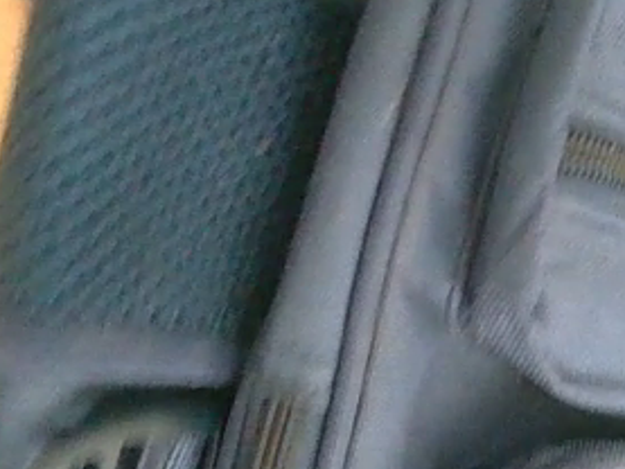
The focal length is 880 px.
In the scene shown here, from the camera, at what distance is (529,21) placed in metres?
0.137

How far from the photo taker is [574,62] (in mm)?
134

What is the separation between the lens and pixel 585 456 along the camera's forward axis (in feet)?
0.495

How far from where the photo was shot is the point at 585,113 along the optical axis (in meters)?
0.138

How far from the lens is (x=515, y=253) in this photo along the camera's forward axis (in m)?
0.138

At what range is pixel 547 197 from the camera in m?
0.137
